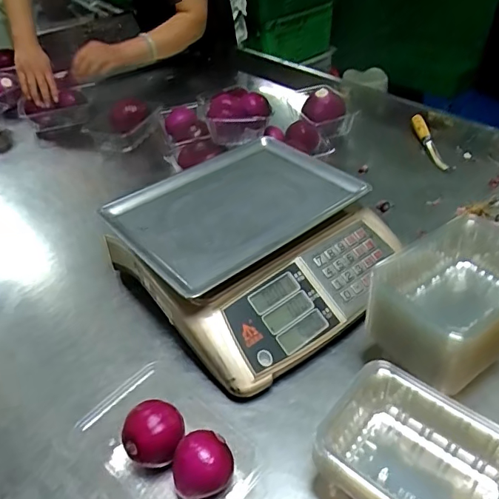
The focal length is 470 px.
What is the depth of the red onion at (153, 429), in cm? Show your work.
Edges: (153, 399), (153, 468)
Physical span across the view: about 7.4 cm
Apparent span = 468 - 399 = 69 px
Distance = focal length * physical span / apparent span = 470 * 7.4 / 69 = 50.4 cm
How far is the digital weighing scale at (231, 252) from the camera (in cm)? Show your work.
Edges: (170, 323), (365, 181)
Physical span across the view: about 37.4 cm
Apparent span = sqrt((365 - 170)^2 + (323 - 181)^2) = 241 px
Distance = focal length * physical span / apparent span = 470 * 37.4 / 241 = 72.9 cm
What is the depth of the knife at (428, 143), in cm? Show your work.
Edges: (414, 115), (443, 171)
Physical span across the view: about 14.3 cm
Apparent span = sqrt((443 - 414)^2 + (171 - 115)^2) = 63 px
Distance = focal length * physical span / apparent span = 470 * 14.3 / 63 = 106.7 cm
